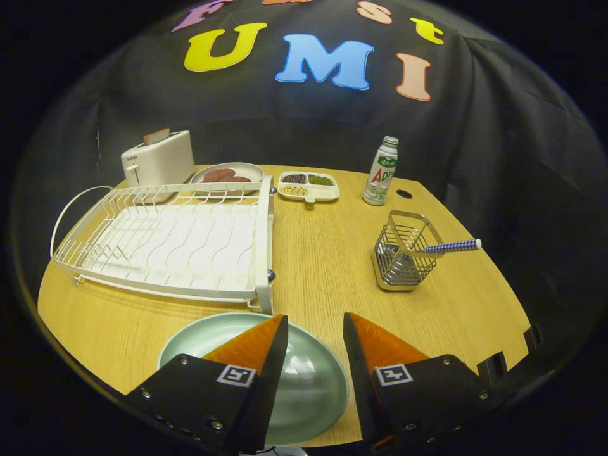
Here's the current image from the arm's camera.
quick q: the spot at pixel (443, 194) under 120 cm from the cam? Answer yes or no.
Yes.
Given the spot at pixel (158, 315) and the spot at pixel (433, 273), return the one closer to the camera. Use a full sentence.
Of the spot at pixel (158, 315) and the spot at pixel (433, 273), the shallower in depth is the spot at pixel (158, 315).
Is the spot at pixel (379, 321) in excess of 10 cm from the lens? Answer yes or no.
Yes.
